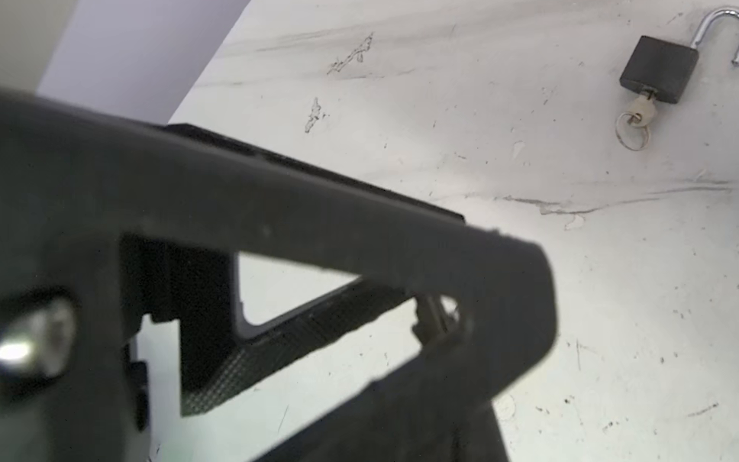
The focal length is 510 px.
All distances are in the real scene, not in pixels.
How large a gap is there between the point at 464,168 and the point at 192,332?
206 mm

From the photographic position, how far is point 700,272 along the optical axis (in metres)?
0.222

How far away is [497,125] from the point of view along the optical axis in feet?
1.001

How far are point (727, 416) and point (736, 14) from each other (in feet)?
0.596

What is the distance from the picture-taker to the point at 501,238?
7.2cm

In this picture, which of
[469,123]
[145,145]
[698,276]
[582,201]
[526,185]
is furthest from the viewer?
[469,123]

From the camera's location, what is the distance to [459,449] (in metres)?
0.083

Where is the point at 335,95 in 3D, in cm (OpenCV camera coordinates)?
(-2.5, -10.0, 39.8)

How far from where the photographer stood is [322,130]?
1.298 feet

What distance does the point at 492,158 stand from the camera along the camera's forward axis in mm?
302

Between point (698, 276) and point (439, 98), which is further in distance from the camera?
point (439, 98)

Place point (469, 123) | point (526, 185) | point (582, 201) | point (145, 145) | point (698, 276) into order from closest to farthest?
1. point (145, 145)
2. point (698, 276)
3. point (582, 201)
4. point (526, 185)
5. point (469, 123)

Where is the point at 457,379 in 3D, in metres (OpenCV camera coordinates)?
(0.012, 0.018, 0.072)

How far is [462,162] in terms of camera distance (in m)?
0.314

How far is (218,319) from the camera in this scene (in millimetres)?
142

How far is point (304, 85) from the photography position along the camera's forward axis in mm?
423

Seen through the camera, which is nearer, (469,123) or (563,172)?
(563,172)

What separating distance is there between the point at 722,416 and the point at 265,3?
0.469 metres

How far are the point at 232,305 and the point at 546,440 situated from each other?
17.5 cm

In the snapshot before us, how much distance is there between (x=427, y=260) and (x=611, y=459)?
20.9 centimetres

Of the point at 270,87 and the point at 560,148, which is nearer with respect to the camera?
the point at 560,148

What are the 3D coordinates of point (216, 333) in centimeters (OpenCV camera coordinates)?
(-3.6, 2.2, 14.2)
